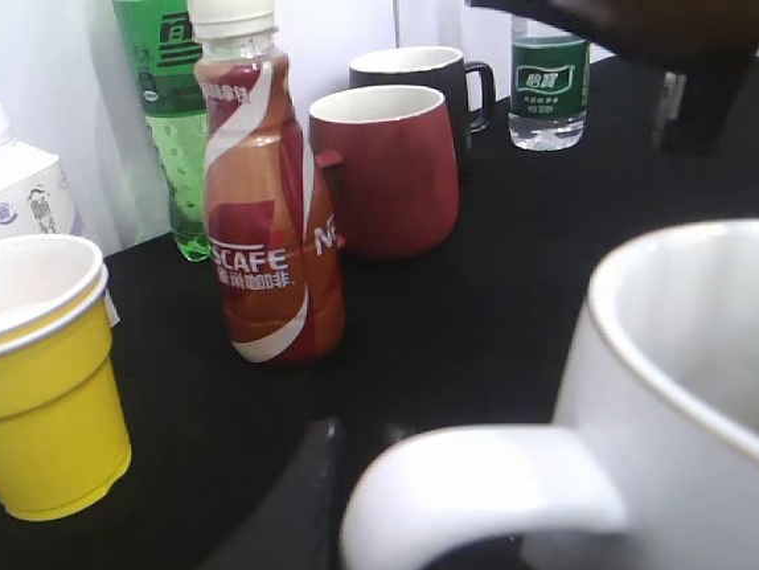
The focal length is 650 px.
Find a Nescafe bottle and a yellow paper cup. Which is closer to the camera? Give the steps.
Nescafe bottle: at (271, 212), depth ≈ 25.9 cm
Yellow paper cup: at (21, 378), depth ≈ 19.8 cm
Comparison: 19.8 < 25.9
Answer: yellow paper cup
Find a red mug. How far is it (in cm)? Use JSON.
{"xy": [388, 164], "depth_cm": 34.6}
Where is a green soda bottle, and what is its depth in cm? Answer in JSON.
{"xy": [173, 121], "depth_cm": 35.1}
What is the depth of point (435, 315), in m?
0.316
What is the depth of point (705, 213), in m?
0.379
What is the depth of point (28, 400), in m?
0.203
